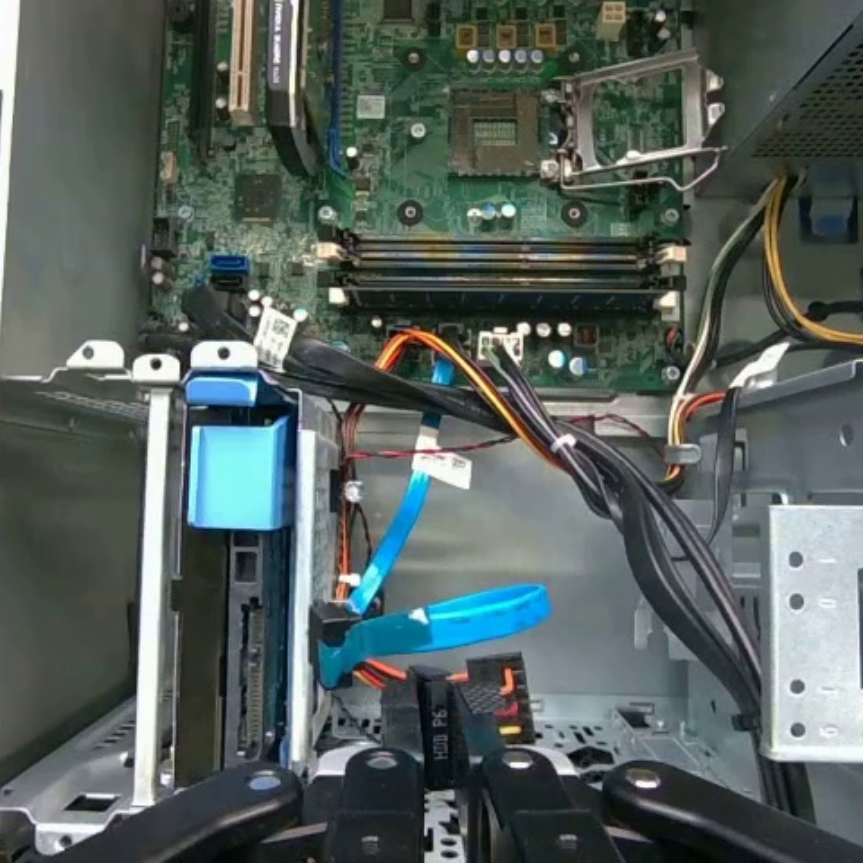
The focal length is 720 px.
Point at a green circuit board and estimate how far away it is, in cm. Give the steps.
Location: (409, 80)
Edges: (157, 195), (678, 195)
Apparent size = 678 - 157 = 521 px
True size ≈ 24.0 cm
Distance = focal length × true size / apparent size = 720 × 24.0 / 521 = 33.2 cm
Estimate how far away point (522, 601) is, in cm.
19.7
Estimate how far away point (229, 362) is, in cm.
18.2
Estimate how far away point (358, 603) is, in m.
0.255
